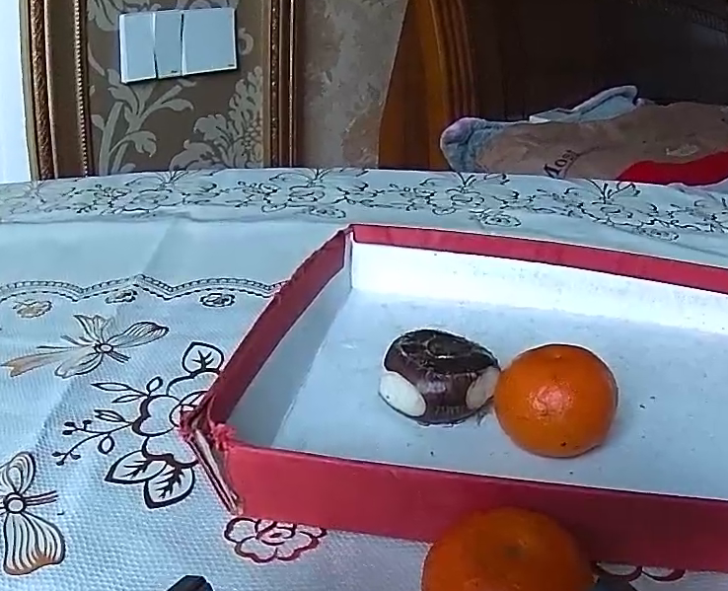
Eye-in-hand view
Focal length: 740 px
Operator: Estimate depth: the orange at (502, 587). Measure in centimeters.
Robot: 16.3 cm
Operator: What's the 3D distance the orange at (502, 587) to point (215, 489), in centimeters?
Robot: 9.5 cm
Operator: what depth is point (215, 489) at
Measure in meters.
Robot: 0.215 m
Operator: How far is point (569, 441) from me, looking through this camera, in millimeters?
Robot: 241 mm
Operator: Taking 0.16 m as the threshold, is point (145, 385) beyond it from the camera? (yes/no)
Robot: yes
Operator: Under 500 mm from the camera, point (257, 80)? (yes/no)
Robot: no
